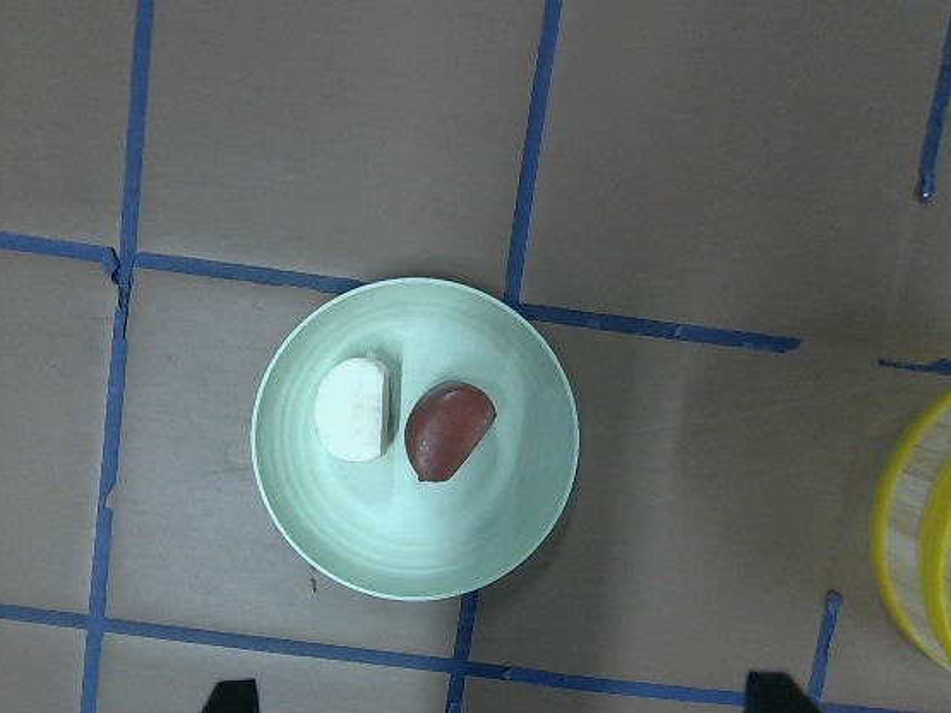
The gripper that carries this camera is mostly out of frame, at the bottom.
**How far left or right of the fingertips is the pale green plate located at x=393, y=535 (cm)?**
4.2 centimeters to the left.

**How far must the end effector move forward until its tips are level with the pale green plate (cm)?**
~34.9 centimeters.

